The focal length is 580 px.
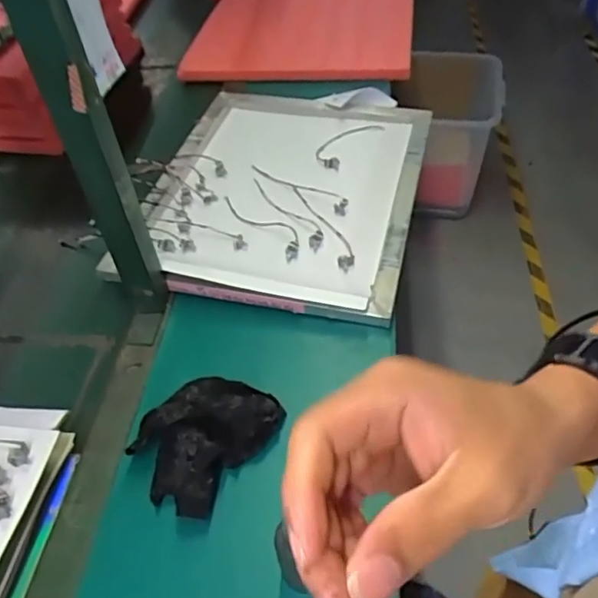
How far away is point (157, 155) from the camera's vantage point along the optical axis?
5.134 feet

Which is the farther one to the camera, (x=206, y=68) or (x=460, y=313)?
(x=460, y=313)

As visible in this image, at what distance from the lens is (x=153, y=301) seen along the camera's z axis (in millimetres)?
759

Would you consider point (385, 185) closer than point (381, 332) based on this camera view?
No

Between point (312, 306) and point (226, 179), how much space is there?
33.1cm

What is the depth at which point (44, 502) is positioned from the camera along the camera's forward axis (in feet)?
1.985

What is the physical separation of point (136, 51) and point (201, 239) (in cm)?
79.8

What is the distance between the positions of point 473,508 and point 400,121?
0.933 meters

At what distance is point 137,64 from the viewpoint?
4.540 feet

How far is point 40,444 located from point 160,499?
13.4 centimetres

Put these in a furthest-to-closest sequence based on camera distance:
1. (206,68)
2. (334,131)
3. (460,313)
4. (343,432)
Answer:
(460,313) > (206,68) > (334,131) > (343,432)

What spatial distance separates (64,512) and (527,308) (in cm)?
159.8

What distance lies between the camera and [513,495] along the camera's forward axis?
0.626 ft

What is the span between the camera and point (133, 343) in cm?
74.3

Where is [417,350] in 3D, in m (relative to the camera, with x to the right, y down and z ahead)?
(0.362, 0.158, 1.757)

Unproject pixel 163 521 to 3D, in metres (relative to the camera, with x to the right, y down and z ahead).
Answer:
(-0.138, 0.226, 0.585)

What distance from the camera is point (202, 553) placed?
0.582 meters

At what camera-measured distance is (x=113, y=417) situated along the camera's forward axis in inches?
26.19

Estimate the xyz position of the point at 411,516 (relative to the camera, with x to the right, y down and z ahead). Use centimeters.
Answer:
(3.6, 6.9, 18.2)

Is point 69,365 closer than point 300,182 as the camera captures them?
Yes

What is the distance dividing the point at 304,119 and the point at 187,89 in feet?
1.437

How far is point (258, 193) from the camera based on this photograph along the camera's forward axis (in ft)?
3.013

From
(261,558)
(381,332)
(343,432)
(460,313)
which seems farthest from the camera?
(460,313)
